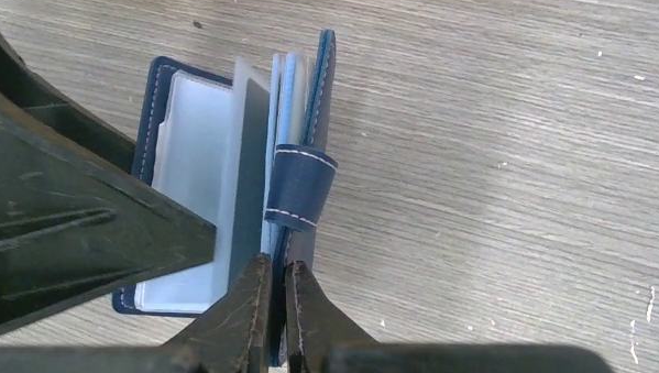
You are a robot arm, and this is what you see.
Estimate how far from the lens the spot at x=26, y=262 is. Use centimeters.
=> The camera sees the spot at x=26, y=262 at a depth of 12.6 centimeters.
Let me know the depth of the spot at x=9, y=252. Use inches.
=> The range from the camera to the spot at x=9, y=252 is 4.9 inches.
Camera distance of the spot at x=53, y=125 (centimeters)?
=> The spot at x=53, y=125 lies at roughly 16.9 centimeters from the camera.
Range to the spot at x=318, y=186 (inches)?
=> The depth of the spot at x=318, y=186 is 5.4 inches.
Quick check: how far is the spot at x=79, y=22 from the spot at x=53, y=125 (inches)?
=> The direct distance between the spot at x=79, y=22 and the spot at x=53, y=125 works out to 5.9 inches.
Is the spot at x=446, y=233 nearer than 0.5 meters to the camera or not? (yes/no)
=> Yes.
